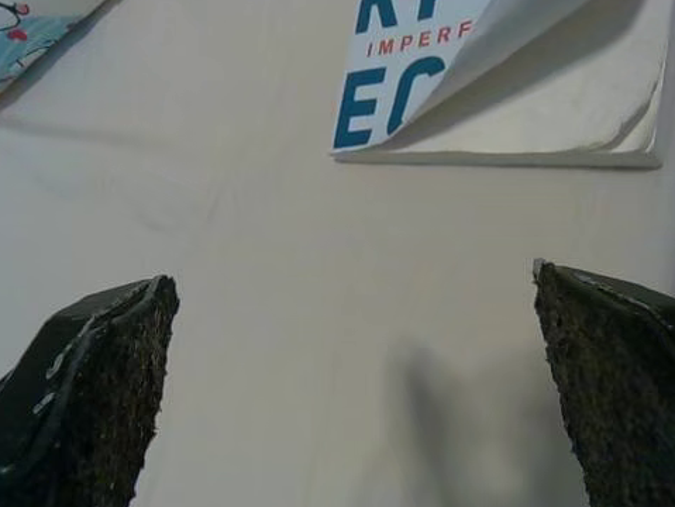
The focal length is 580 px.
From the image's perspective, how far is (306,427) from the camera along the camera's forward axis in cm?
27.2

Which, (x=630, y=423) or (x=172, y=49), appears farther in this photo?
(x=172, y=49)

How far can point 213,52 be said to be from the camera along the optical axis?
364 mm

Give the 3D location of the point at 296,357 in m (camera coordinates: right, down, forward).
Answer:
(-0.020, 0.051, 0.283)

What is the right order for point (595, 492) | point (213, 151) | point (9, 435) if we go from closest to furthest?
point (9, 435)
point (595, 492)
point (213, 151)

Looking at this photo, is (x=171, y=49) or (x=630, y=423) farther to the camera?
(x=171, y=49)

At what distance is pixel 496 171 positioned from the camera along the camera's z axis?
0.25 meters

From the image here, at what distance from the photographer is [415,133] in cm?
26.9

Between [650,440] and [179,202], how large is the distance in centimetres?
31.6

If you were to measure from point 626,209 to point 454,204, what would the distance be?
66 mm

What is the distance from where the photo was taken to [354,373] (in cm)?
26.5

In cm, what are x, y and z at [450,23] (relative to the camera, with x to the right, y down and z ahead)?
(5.0, -10.3, 25.7)

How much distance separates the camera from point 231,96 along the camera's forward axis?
346 mm

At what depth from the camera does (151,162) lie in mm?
379

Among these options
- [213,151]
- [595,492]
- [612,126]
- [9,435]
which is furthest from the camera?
[213,151]

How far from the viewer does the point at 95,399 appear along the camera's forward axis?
0.229 ft

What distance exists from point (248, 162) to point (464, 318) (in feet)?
0.50

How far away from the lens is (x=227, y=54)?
0.35 metres

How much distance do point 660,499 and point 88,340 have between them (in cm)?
7.3

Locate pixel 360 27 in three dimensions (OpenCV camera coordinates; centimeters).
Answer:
(1.1, -11.7, 29.6)

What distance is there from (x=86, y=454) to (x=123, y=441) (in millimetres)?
12

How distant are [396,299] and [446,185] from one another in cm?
5.5

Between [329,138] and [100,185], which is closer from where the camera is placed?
[329,138]
